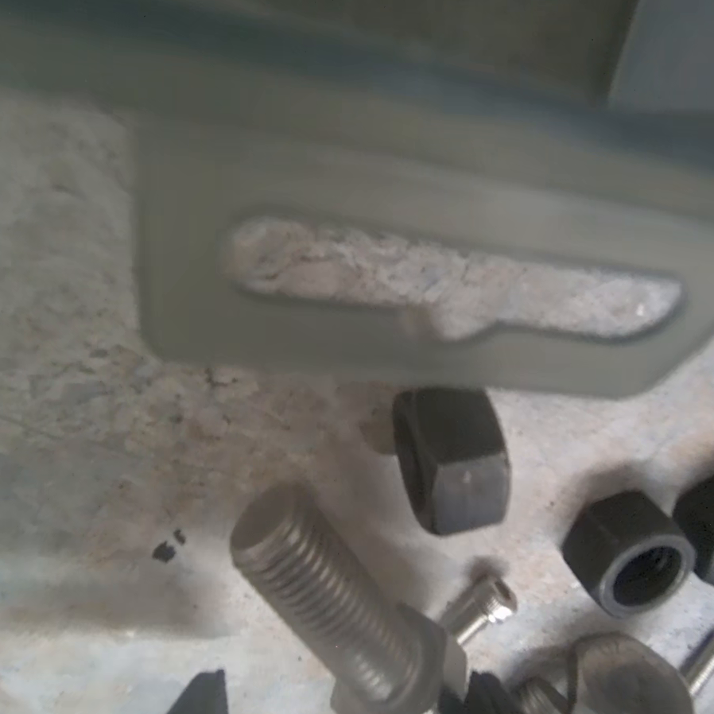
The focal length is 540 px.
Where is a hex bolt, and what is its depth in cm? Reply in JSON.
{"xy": [296, 558], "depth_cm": 8.1}
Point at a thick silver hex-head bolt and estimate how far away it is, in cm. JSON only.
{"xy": [396, 661], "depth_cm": 9.0}
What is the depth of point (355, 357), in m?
0.085
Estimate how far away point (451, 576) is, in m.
0.111
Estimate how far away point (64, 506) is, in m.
0.087
